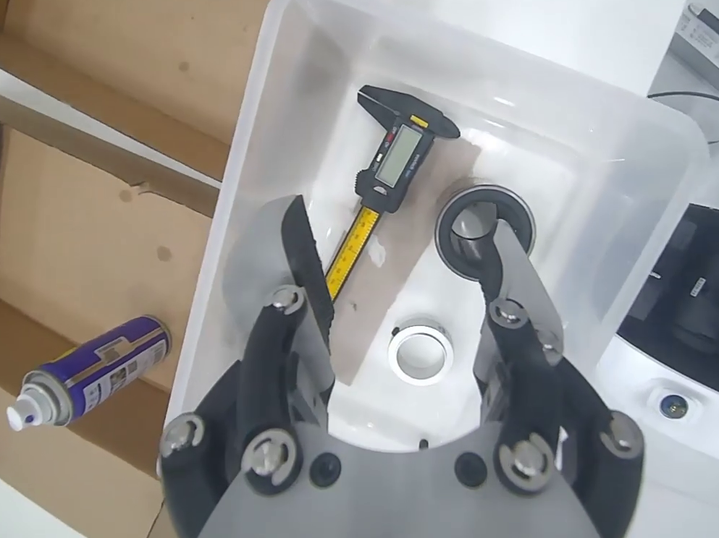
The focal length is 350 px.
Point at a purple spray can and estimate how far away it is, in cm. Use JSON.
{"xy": [88, 372], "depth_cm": 22.7}
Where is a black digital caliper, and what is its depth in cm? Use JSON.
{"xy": [394, 162], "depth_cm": 23.1}
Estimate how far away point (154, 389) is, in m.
0.31
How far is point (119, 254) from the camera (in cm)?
29.3
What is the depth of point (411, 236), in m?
0.26
